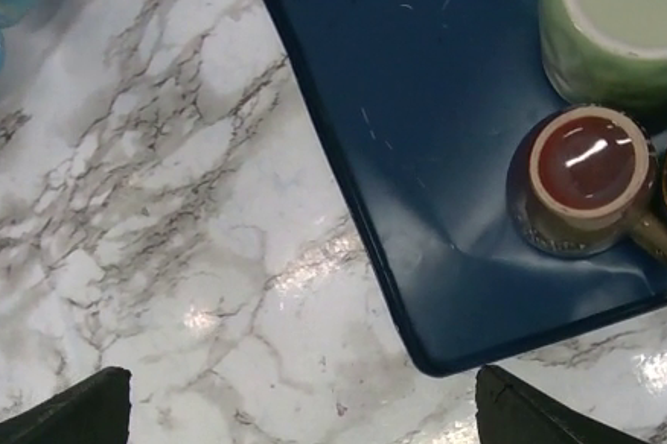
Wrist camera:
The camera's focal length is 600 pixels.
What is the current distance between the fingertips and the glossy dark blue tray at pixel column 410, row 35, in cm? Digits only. 24.6
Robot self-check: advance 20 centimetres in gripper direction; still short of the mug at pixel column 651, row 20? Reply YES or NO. NO
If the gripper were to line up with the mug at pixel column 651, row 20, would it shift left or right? right
